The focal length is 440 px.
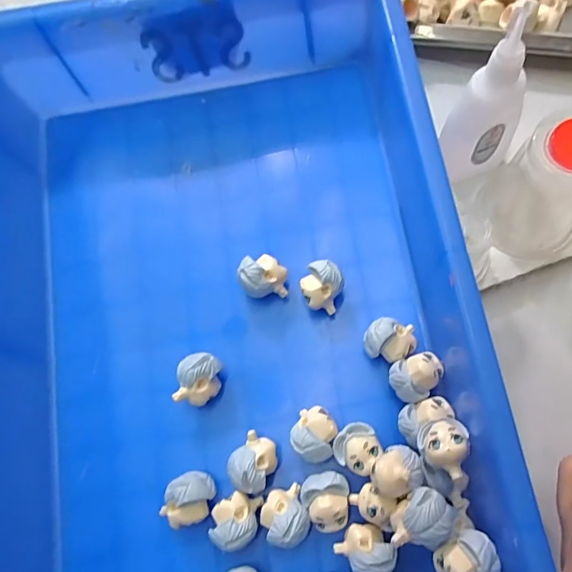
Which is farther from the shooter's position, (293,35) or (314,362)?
(293,35)

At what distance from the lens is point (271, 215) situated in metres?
0.282

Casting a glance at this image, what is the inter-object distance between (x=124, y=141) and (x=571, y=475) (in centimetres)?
32.1

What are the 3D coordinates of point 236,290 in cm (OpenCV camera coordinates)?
(-2.8, 0.5, 27.2)

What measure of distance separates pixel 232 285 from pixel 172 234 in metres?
0.051

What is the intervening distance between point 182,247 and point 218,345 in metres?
0.066

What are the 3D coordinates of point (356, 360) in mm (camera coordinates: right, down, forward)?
(41, 44, 250)

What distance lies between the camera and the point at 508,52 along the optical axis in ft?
0.698

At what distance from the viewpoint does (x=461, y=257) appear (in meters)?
0.201

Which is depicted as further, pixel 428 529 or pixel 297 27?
pixel 297 27

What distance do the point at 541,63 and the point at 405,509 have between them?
0.986 ft

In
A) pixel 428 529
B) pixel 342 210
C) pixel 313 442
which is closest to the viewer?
pixel 428 529

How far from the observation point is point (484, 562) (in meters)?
0.167

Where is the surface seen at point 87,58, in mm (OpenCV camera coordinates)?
(-116, -132, 306)

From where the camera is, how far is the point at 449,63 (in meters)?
0.316

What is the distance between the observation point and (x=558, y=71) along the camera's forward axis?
0.997 feet

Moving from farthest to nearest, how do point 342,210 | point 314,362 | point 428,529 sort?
point 342,210
point 314,362
point 428,529

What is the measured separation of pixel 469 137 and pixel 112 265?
8.72 inches

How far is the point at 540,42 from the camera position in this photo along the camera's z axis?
0.293 meters

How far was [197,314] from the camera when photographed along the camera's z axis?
27.1 centimetres

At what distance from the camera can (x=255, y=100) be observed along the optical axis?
318mm

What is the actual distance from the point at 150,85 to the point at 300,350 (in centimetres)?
20.3
